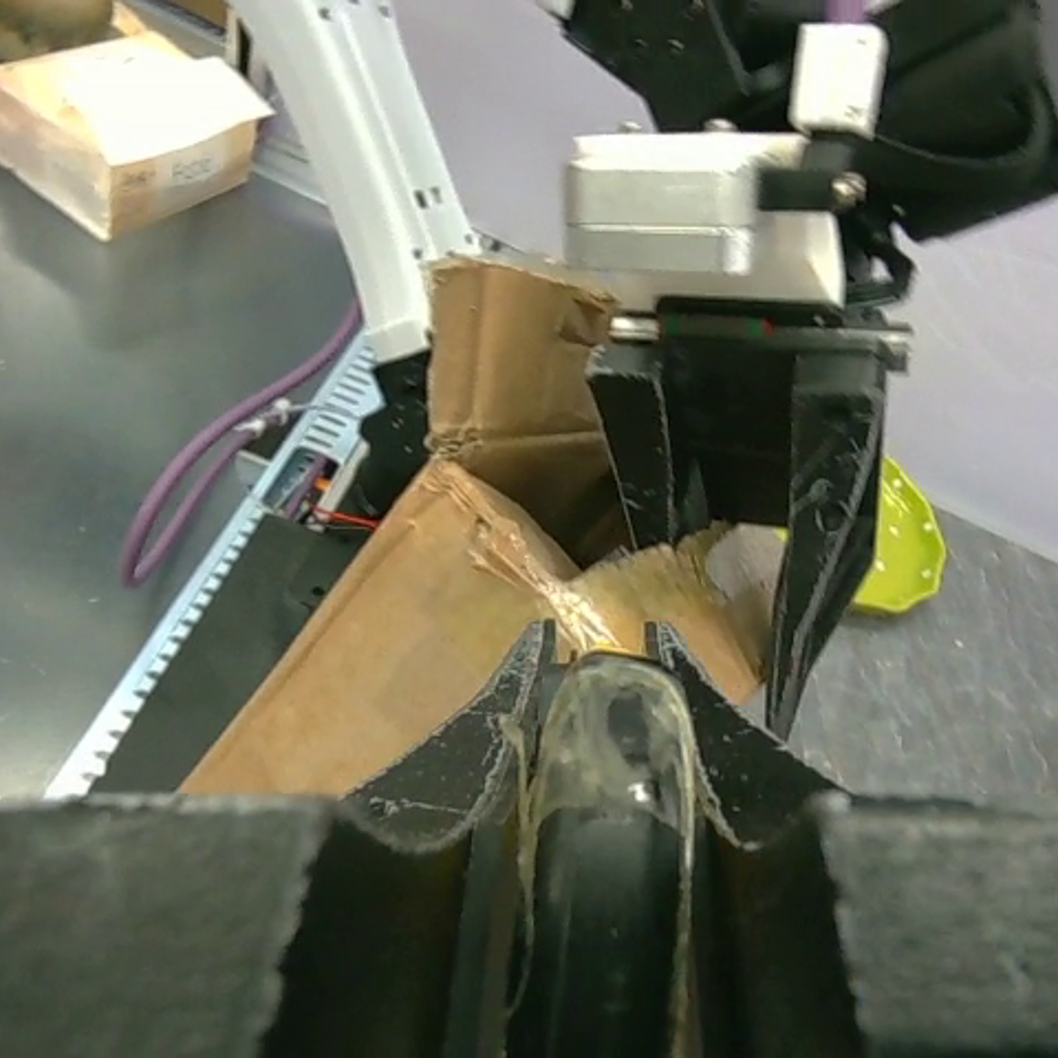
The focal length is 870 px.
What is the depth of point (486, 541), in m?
0.230
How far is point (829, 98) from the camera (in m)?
0.174
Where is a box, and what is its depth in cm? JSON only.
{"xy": [128, 131], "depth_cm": 54.5}
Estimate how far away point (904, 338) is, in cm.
21.9
